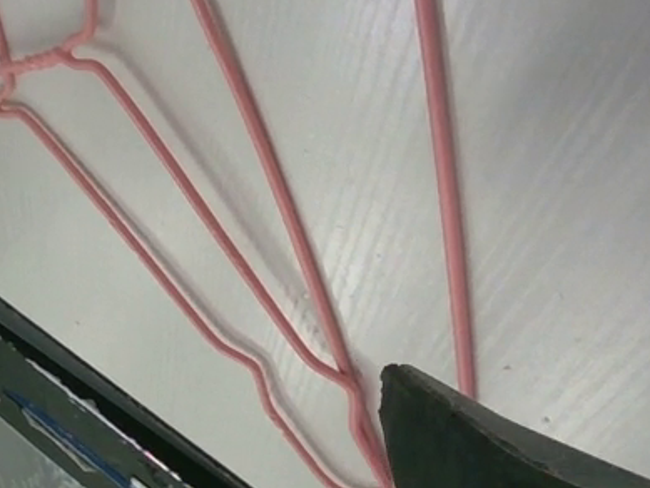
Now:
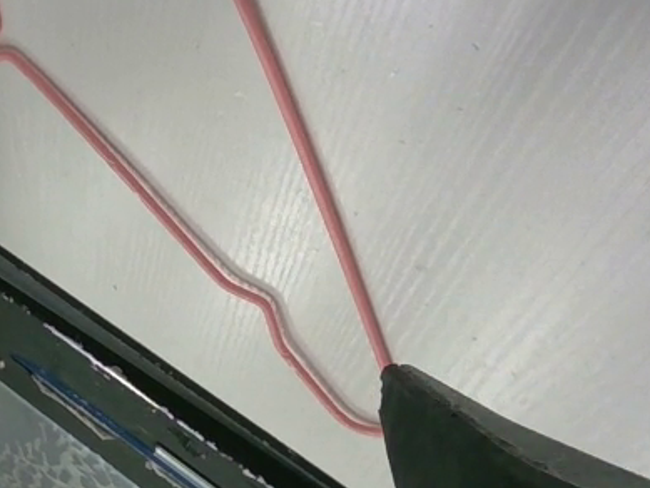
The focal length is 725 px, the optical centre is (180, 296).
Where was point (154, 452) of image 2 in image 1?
[130, 483]
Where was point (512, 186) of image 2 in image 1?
[359, 219]
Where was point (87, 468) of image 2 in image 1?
out of view
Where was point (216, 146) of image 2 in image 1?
[133, 190]
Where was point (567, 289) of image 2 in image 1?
[421, 314]
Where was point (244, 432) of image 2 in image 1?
[201, 461]
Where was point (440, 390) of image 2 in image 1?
on the gripper
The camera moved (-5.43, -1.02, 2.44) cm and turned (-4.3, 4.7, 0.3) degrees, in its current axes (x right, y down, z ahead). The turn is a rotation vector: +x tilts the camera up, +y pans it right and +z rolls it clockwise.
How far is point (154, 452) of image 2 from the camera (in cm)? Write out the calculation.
In image 1: (130, 483)
Lens distortion: small
Corrected for the turn = (130, 483) rotated by (4.3, -4.7, -0.3) degrees = (72, 428)
Shift in x = 72 - 154 = -82 px
Pixels from centre = 72 - 180 = -108 px
Depth = (focal length * move right - pixels from centre * move ahead) / shift = (725 * (-5.43) - (-108) * 2.44) / (-82) = (-3936.75 - (-263.52)) / (-82) = -3673.23 / (-82) = 44.8 cm
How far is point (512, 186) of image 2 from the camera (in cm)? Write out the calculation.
In image 1: (359, 219)
Lens distortion: small
Corrected for the turn = (359, 219) rotated by (4.3, -4.7, -0.3) degrees = (298, 164)
Shift in x = 298 - 512 = -214 px
Pixels from centre = 298 - 180 = 118 px
Depth = (focal length * move right - pixels from centre * move ahead) / shift = (725 * (-5.43) - 118 * 2.44) / (-214) = (-3936.75 - 287.92) / (-214) = -4224.67 / (-214) = 19.7 cm
